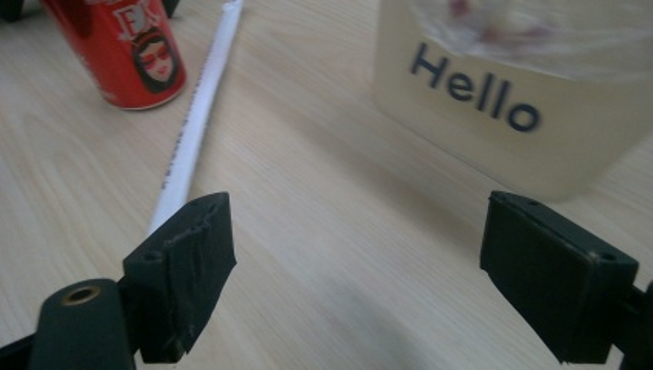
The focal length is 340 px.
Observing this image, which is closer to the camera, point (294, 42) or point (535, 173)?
point (535, 173)

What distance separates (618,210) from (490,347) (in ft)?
0.368

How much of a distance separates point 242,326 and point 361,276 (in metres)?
0.057

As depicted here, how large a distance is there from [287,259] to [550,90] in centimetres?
13.8

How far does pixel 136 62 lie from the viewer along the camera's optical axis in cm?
19.2

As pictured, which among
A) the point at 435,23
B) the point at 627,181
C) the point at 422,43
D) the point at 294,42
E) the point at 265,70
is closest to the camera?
the point at 435,23

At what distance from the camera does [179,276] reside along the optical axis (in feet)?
0.214

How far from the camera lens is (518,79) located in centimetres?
14.6

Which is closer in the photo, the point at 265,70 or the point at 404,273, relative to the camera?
the point at 404,273

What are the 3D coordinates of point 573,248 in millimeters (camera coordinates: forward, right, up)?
(62, 46, -12)

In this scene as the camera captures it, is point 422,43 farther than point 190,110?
No

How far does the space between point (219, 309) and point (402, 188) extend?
11.2cm

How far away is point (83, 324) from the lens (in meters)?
0.050

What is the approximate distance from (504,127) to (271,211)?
12.6 centimetres

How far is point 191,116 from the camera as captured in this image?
0.211 m

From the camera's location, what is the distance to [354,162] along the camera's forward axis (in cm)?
19.8

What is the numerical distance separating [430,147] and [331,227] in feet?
0.273

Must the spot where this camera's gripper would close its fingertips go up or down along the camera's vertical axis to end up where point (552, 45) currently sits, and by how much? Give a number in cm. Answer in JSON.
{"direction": "up", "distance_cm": 5.6}

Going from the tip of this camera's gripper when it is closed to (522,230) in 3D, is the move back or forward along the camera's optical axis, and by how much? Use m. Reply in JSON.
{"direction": "back", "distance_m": 0.038}

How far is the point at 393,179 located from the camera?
19.1 centimetres

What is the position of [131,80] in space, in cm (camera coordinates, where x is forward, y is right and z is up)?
(19.8, -11.6, 6.2)

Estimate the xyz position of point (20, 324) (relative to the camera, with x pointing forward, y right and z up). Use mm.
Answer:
(143, -131, -60)

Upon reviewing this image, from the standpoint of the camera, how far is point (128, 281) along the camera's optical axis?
0.061m

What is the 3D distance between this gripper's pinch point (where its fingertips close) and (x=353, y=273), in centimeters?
5.9

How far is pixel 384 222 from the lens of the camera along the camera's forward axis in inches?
6.89

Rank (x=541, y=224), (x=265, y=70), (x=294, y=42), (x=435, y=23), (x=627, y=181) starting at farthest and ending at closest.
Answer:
(x=294, y=42), (x=265, y=70), (x=627, y=181), (x=435, y=23), (x=541, y=224)

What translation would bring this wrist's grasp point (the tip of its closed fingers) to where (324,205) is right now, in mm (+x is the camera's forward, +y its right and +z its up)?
(68, -10, -5)
